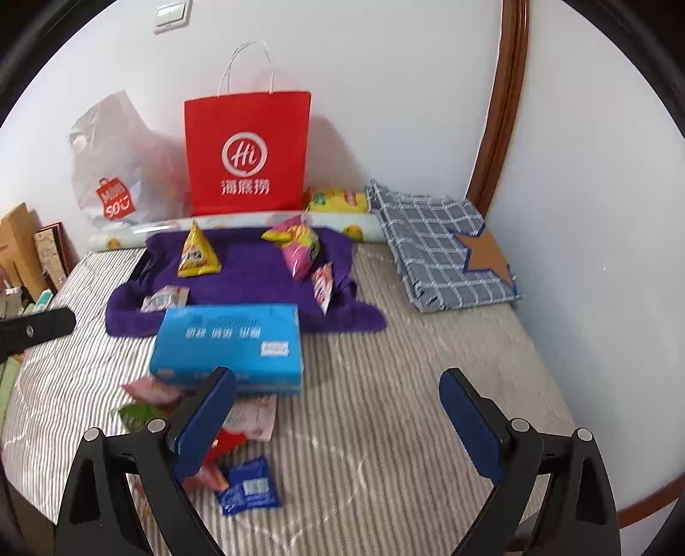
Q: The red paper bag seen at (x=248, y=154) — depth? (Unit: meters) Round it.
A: 0.40 m
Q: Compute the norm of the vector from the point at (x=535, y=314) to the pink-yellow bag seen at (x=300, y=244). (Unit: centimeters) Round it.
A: 52 cm
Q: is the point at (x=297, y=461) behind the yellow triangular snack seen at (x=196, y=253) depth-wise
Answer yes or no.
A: no
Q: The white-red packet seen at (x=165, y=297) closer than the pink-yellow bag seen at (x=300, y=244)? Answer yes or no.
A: yes
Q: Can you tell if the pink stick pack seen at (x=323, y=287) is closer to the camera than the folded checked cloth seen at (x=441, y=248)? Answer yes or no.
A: yes
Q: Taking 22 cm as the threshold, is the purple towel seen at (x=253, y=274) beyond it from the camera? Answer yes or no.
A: yes
